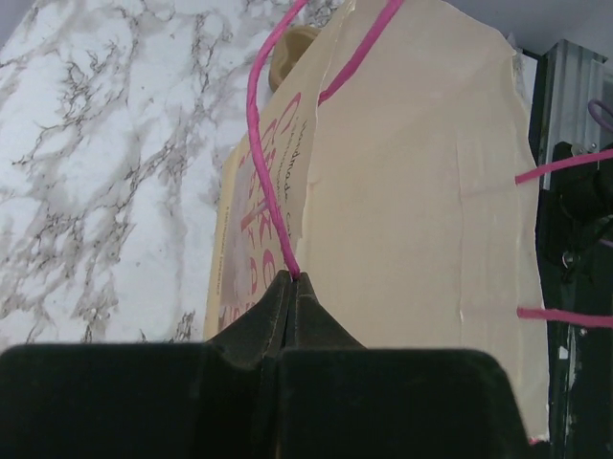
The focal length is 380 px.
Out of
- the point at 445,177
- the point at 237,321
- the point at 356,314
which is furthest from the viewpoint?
the point at 356,314

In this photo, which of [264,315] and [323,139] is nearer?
[264,315]

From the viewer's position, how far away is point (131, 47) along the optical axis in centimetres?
48.6

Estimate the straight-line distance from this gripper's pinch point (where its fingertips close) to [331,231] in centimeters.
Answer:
21.8

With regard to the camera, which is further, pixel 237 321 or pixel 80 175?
pixel 80 175

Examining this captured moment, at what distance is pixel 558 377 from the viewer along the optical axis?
477mm

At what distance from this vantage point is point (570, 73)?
0.629m

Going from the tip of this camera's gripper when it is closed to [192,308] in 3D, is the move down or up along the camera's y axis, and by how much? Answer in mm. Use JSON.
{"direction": "down", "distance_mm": 64}

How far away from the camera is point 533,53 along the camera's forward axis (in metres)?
0.649

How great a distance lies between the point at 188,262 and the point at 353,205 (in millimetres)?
206

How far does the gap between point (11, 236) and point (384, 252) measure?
394 millimetres

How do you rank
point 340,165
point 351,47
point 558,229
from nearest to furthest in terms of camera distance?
1. point 351,47
2. point 340,165
3. point 558,229

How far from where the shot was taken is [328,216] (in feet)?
1.205

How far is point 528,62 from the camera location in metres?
0.623

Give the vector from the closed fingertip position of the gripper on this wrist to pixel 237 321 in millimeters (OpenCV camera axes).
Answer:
(-12, 3, -55)

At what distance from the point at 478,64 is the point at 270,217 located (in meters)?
0.161

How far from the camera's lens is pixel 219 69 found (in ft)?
1.648

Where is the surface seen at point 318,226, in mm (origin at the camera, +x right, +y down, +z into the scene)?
(9, -8, 370)

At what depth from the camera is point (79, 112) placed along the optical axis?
0.450 meters

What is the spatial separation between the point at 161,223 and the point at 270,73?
0.720ft

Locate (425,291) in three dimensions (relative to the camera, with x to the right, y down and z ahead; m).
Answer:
(0.080, 0.039, 0.258)

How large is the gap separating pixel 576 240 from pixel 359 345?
1.919ft

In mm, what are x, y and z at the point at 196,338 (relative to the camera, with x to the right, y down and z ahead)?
(-123, 115, 408)

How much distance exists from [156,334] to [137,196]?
0.160 metres

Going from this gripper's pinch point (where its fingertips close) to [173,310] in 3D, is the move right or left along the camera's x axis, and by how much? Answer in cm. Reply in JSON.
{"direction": "left", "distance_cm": 14.2}

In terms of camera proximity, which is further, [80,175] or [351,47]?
[80,175]

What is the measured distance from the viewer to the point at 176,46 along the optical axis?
0.499 m
